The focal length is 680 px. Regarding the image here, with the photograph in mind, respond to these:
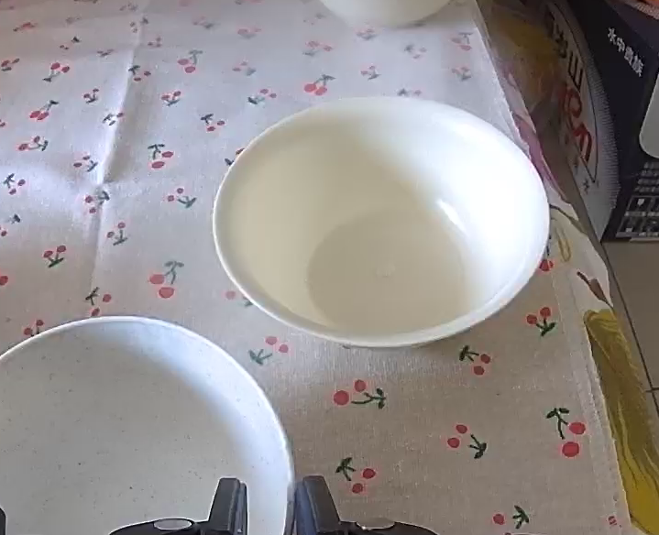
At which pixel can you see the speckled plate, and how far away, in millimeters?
(101, 419), 178 millimeters

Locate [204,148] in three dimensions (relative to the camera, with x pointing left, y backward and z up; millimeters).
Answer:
(59, -324, 58)

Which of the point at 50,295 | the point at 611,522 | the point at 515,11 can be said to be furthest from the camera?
the point at 515,11

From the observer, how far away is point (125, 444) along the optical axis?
0.580ft

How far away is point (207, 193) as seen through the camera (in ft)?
0.99

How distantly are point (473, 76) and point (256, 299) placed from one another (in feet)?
0.65

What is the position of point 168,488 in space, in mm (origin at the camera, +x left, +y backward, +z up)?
(42, -171, -58)

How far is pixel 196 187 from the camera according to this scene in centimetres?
30.3

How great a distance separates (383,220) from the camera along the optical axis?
0.28 m

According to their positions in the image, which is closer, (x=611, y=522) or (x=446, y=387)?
(x=611, y=522)

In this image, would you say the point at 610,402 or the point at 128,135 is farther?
the point at 128,135

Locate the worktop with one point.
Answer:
(120, 98)

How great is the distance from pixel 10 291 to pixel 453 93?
23.2 cm

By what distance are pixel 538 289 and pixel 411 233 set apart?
0.185ft

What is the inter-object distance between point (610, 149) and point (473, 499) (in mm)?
521

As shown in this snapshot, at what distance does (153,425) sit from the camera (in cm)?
17.8

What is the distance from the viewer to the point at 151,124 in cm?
33.9

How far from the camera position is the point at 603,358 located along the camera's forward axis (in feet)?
0.81

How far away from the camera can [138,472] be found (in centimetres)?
17.4
